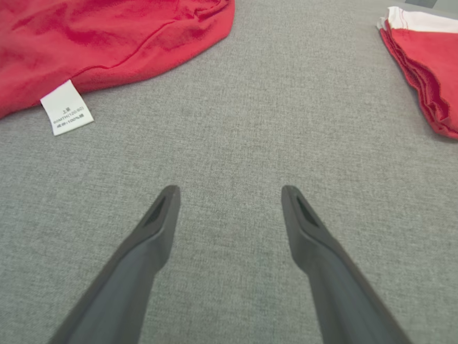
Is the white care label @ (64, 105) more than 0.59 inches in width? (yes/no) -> yes
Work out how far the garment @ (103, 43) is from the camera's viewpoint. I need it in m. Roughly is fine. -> about 0.19 meters
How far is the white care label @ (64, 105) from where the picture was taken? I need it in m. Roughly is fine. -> about 0.17 meters
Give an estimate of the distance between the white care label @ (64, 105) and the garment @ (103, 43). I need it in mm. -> about 58 millimeters
